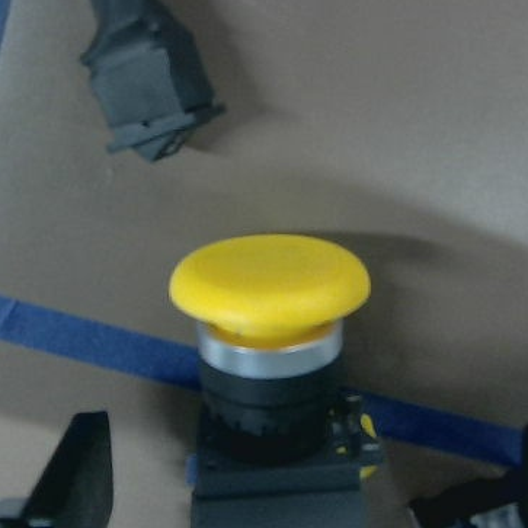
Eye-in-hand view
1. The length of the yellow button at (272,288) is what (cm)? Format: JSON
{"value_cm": 3.8}
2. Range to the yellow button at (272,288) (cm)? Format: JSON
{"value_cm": 12.5}
